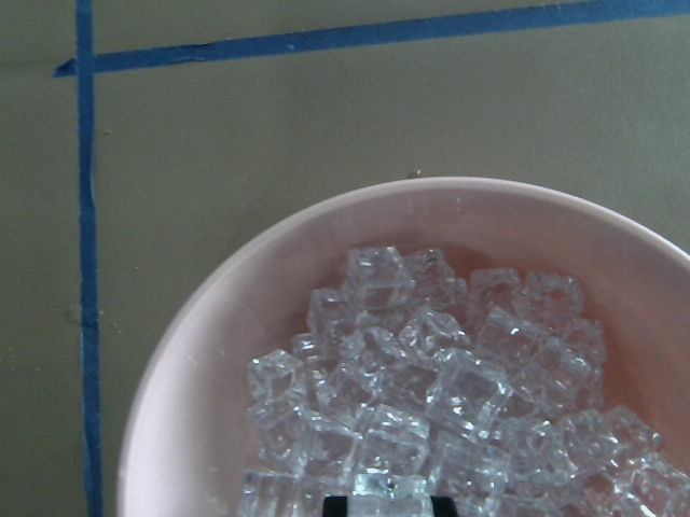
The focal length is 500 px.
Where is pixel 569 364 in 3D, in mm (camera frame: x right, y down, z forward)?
(83, 40, 186)

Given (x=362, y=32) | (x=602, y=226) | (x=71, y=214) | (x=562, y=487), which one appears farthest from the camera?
(x=71, y=214)

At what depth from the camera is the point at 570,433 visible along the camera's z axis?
7.33 inches

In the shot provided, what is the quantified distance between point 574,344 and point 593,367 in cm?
1.3

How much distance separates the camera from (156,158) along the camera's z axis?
0.860 feet

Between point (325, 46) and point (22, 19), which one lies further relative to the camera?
point (22, 19)

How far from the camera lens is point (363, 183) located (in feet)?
0.807

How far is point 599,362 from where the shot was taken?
0.189 metres

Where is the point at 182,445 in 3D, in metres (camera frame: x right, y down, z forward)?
(-0.059, 0.068, 0.180)

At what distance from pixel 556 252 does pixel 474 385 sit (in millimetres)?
59

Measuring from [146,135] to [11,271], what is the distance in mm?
108

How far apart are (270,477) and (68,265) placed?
160mm

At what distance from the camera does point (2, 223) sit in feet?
0.902

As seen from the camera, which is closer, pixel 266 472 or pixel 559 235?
pixel 559 235

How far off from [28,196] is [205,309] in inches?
7.07

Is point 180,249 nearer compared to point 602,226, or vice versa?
point 602,226

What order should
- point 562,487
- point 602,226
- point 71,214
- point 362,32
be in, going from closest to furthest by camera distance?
point 602,226
point 562,487
point 362,32
point 71,214

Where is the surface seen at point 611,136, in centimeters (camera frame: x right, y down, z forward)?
(12.2, -5.6, 23.0)

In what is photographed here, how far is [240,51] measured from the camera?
10.10 inches

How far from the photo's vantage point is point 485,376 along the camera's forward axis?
189 millimetres

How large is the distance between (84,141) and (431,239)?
0.199 meters

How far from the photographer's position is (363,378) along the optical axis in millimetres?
198

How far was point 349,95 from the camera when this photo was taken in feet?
0.813
